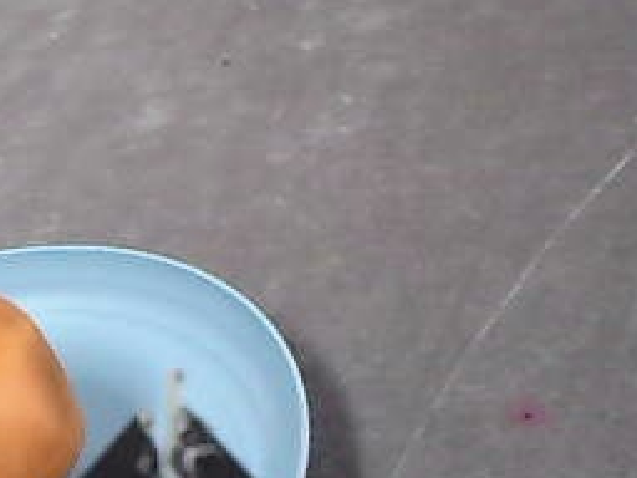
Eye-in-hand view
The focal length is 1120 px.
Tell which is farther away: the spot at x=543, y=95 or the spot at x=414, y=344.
the spot at x=543, y=95

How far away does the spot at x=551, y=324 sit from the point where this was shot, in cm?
approx. 33.8 cm

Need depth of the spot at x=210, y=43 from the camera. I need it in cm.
approx. 54.7 cm

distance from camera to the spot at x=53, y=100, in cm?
approx. 52.3 cm

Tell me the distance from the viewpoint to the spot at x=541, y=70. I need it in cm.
approx. 47.0 cm

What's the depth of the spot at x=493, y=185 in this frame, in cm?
approx. 40.4 cm

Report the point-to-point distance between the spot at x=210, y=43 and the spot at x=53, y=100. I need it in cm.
approx. 8.2 cm

